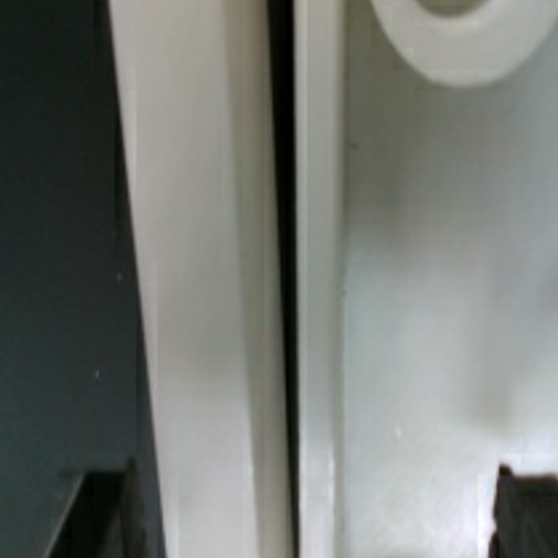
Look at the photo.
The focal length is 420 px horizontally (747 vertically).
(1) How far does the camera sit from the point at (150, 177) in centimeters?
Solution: 7.5
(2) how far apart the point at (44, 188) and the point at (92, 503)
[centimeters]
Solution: 5.9
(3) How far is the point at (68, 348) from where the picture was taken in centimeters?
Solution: 12.0
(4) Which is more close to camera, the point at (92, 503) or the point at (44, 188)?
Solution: point at (92, 503)
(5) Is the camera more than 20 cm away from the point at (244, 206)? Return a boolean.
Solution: false
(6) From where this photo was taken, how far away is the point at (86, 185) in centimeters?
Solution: 11.0
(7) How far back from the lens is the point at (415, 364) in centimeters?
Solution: 9.6
